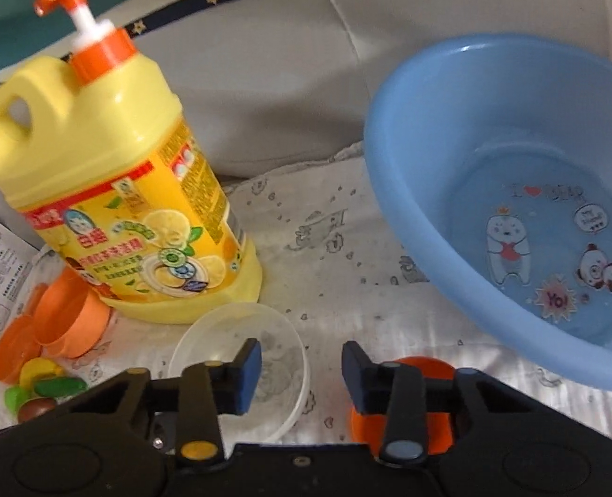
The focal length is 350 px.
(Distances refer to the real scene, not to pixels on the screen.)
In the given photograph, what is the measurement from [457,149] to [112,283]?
11.36 inches

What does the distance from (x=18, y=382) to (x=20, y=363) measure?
22 mm

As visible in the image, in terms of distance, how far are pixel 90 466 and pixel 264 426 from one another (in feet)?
0.565

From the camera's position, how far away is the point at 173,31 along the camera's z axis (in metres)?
0.269

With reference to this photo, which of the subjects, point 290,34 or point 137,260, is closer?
point 137,260

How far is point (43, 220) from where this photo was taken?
18.1cm

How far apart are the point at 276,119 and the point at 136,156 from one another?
0.550 feet

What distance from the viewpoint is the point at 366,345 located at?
0.214 m

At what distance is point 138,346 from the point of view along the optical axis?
26.2 cm

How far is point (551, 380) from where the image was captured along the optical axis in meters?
0.162

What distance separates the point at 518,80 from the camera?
224mm

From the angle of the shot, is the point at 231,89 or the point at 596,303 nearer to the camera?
the point at 596,303

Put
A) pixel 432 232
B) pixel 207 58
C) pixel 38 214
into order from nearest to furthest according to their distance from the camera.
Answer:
1. pixel 432 232
2. pixel 38 214
3. pixel 207 58

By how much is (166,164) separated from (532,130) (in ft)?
0.971

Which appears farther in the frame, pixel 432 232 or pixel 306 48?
pixel 306 48

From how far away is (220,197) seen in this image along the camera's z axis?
0.720 ft

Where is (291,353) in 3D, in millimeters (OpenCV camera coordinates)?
(-10, 70, 226)

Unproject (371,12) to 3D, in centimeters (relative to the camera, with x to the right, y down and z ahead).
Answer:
(5.3, -19.3, 23.3)

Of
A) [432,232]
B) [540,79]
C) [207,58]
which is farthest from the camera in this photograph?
[207,58]

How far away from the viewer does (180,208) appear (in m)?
0.181

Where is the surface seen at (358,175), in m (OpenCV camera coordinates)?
(0.042, -0.060, 0.278)

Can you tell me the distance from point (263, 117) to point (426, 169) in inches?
5.92

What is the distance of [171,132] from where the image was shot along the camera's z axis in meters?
0.167
